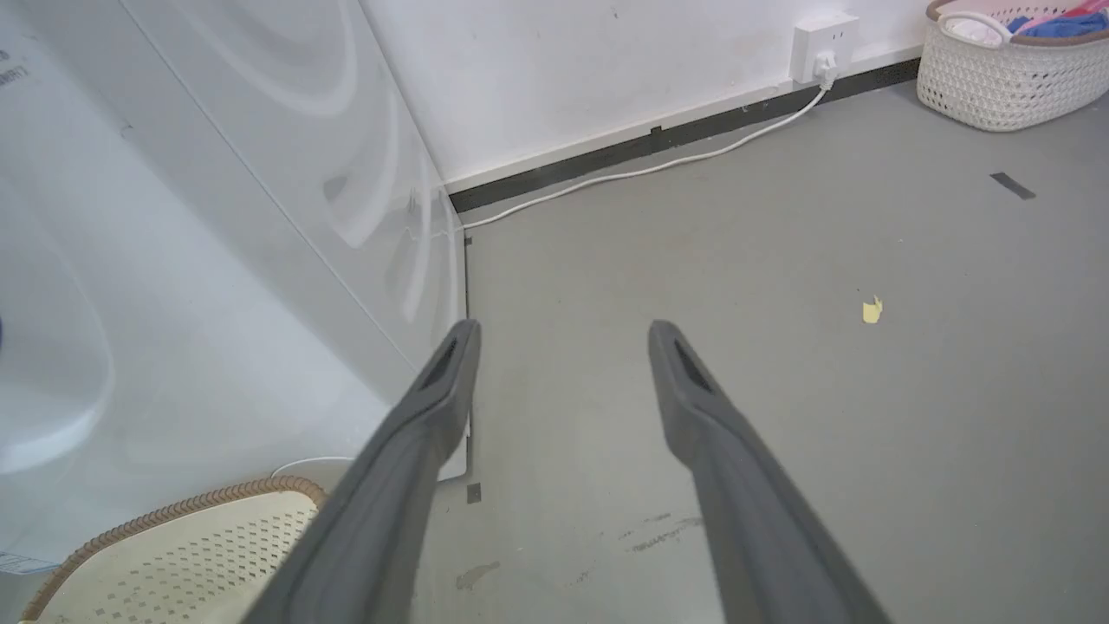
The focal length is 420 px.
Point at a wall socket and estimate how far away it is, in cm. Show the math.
Pixel: (826, 33)
Endpoints: (792, 44), (853, 51)
Apparent size = sqrt((853 - 792)^2 + (51 - 44)^2) = 61 px
Actual size: about 10.6 cm
Distance = focal length * actual size / apparent size = 420 * 10.6 / 61 = 73.0 cm
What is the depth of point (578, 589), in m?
0.382
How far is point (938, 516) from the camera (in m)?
0.353
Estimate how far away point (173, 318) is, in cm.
23.8
